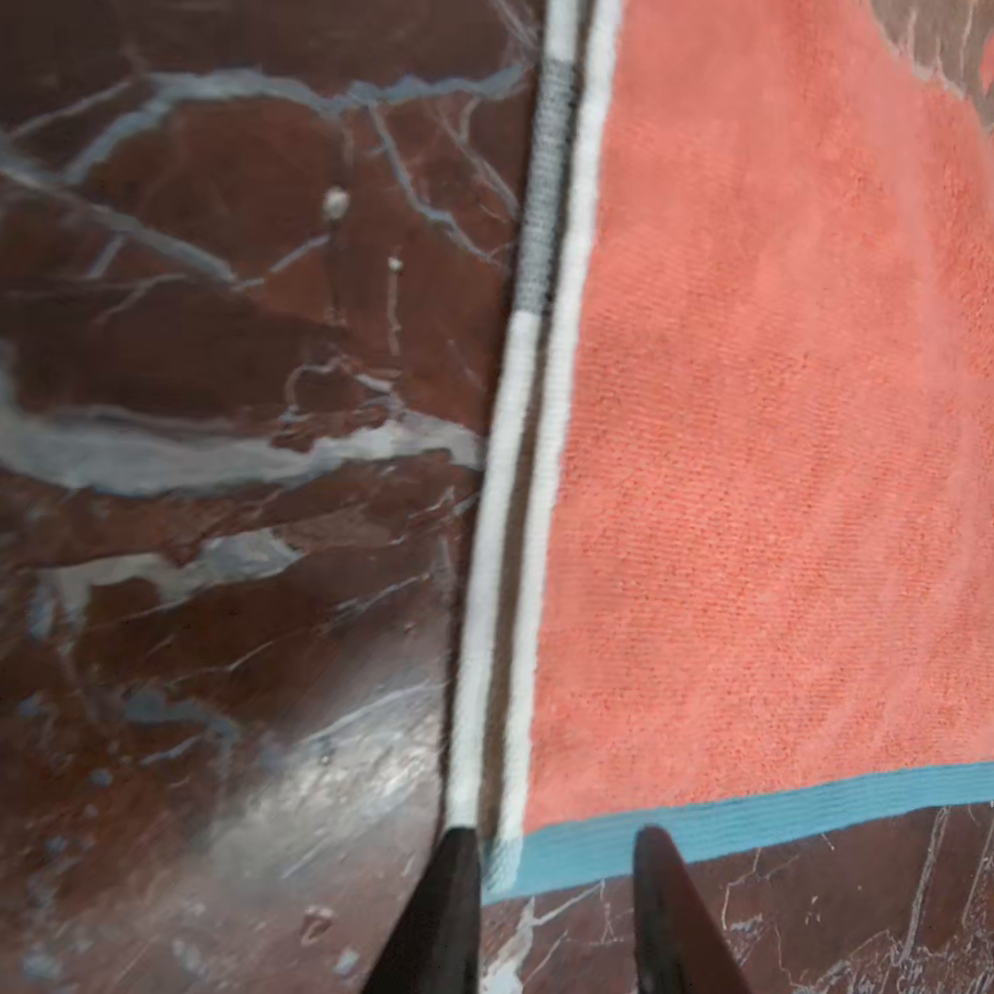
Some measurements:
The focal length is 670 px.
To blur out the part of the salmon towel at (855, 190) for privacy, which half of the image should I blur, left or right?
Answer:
right
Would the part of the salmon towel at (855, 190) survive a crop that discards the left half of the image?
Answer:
yes
